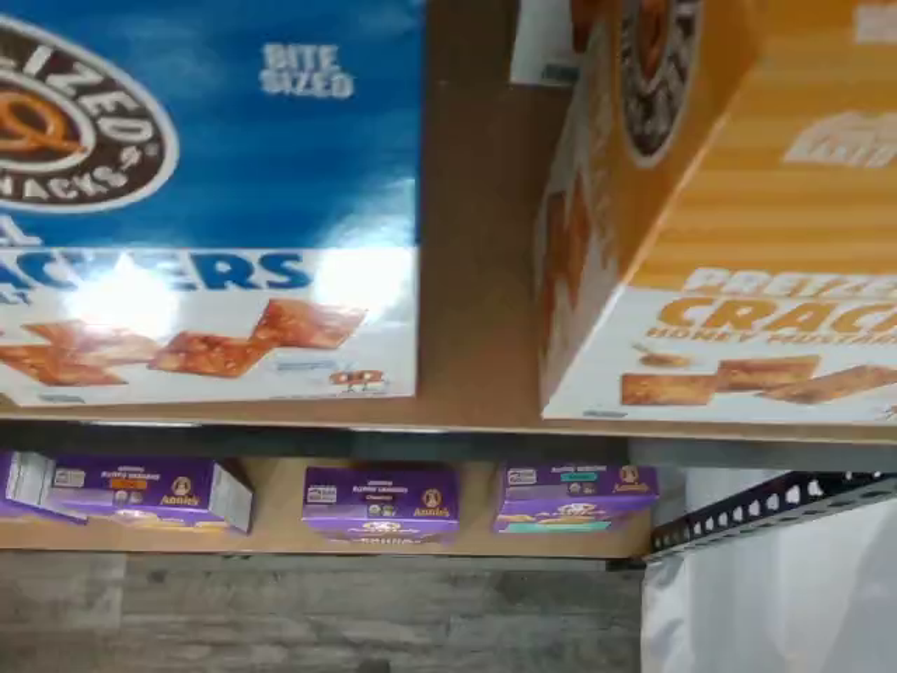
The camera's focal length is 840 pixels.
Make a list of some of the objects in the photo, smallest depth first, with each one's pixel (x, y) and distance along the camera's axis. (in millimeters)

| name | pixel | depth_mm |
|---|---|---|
| orange cracker box | [716, 240] | 162 |
| blue cracker box | [201, 199] | 165 |
| black perforated metal bracket | [791, 498] | 583 |
| purple snack box | [346, 504] | 745 |
| purple snack box | [201, 494] | 746 |
| purple snack box | [545, 498] | 756 |
| purple snack box | [25, 478] | 776 |

